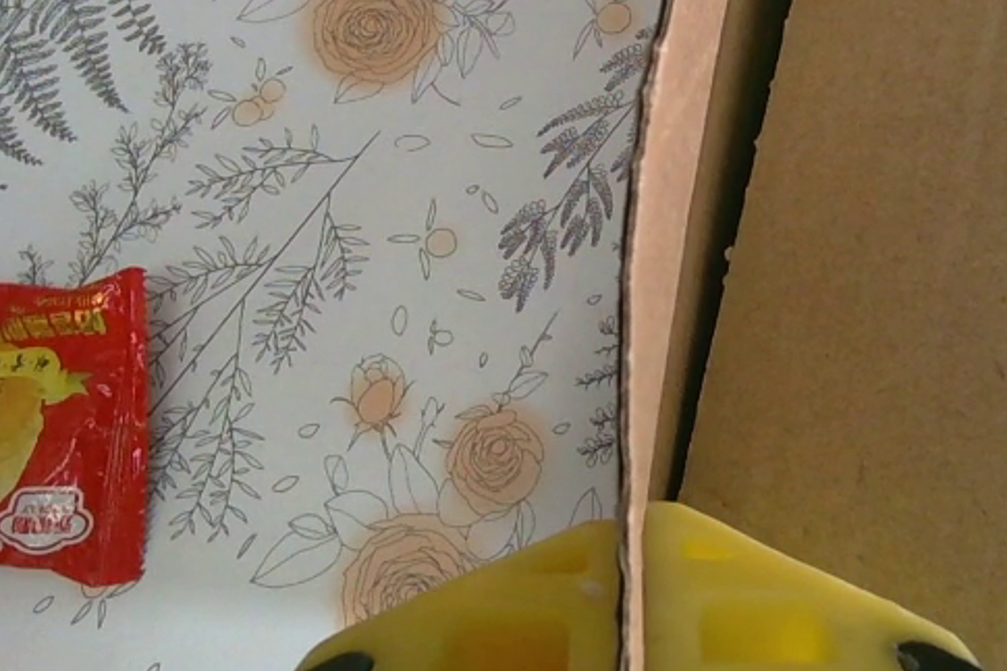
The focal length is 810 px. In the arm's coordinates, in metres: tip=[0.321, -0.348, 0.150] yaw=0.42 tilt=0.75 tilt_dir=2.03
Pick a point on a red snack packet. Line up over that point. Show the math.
Red snack packet: at (46, 362)
Where the gripper would land: (649, 528)
Gap right in the picture: about -0.168 m
Gap up in the picture: about 0.045 m
Picture right, in the arm's axes = (cos(yaw), sin(yaw)) = (cos(0.42), sin(0.42)) = (0.913, 0.408)
Picture up, in the arm's axes = (-sin(yaw), cos(yaw)) = (-0.408, 0.913)
Move = gap right * picture right + gap up * picture up = -0.168 * (0.913, 0.408) + 0.045 * (-0.408, 0.913) = (-0.172, -0.027) m
Target = tip + move = (0.321, -0.348) + (-0.172, -0.027) = (0.149, -0.375) m
Length of the move = sqrt((-0.172)^2 + (-0.027)^2) = 0.174 m
Lined up already (within 0.02 m)? 0.174 >= 0.02, so no
